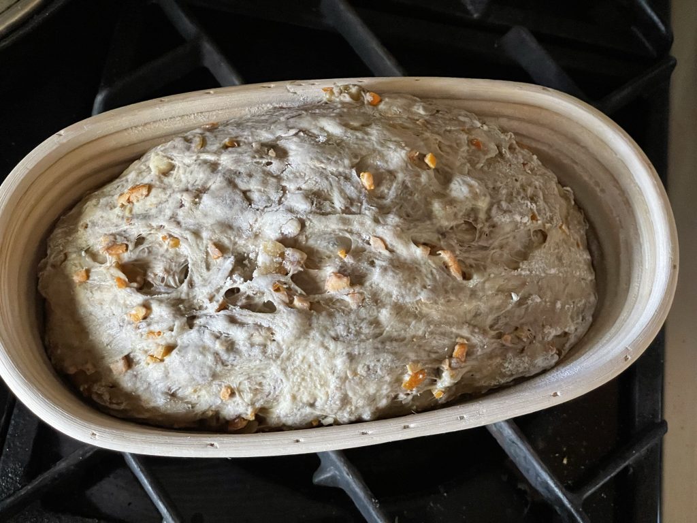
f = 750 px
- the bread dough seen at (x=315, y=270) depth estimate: 31 centimeters.
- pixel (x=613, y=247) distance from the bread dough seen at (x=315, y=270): 16 centimeters.
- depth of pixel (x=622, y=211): 37 centimeters.
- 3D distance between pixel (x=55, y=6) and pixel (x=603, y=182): 28 centimeters.
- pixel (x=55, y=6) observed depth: 37 centimeters.
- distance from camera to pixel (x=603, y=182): 38 centimeters.
